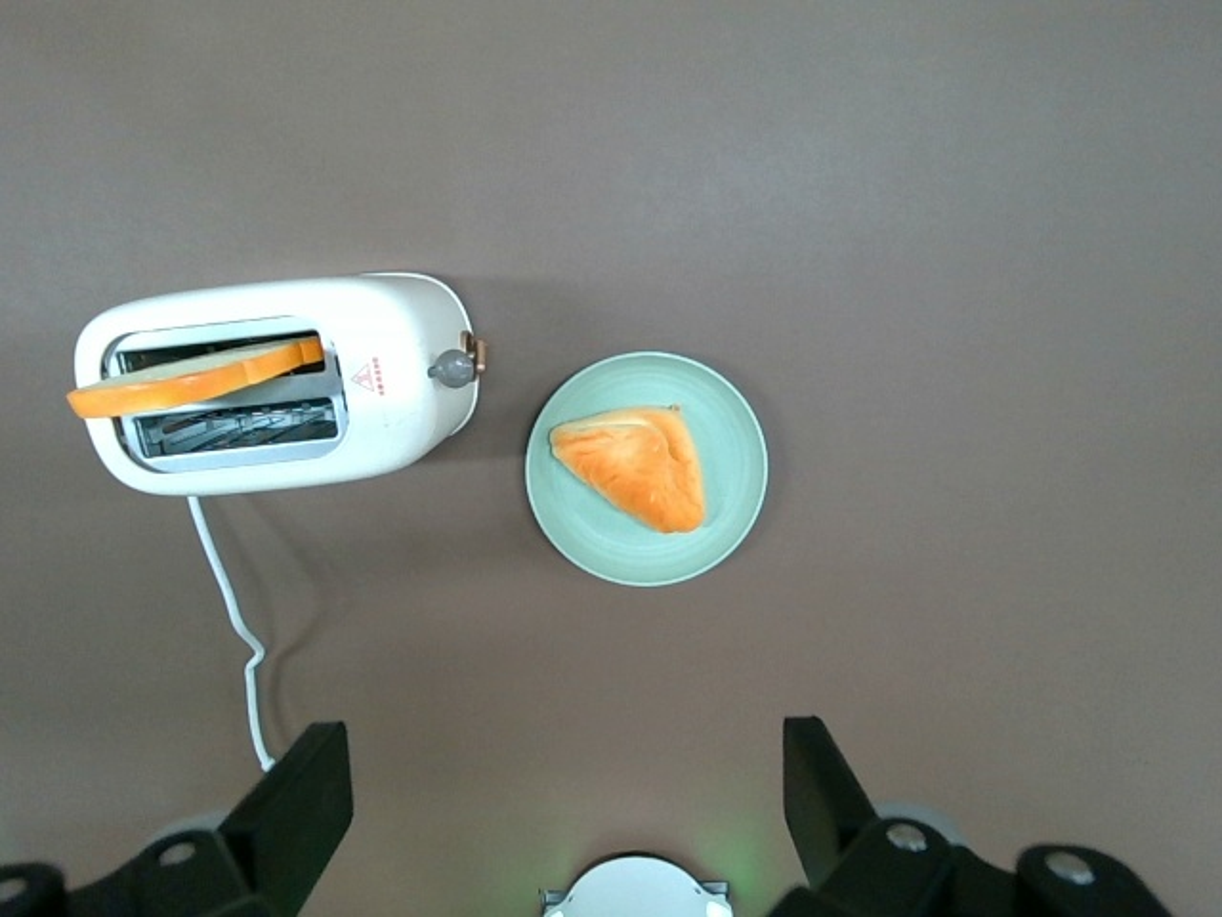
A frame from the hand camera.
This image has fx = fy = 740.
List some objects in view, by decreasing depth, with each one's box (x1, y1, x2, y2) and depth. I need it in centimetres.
light green plate: [525, 352, 768, 586]; 63.8 cm
bread slice: [550, 405, 706, 533]; 58.0 cm
white toaster: [74, 273, 483, 497]; 45.1 cm
bread slice: [67, 336, 325, 418]; 38.4 cm

